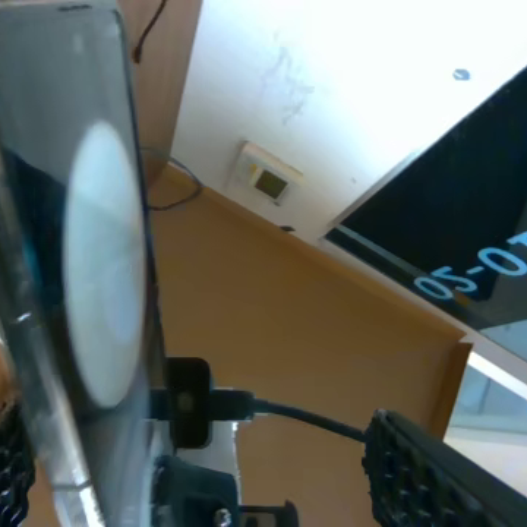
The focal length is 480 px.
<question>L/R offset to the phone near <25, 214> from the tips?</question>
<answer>0.020 m left.</answer>
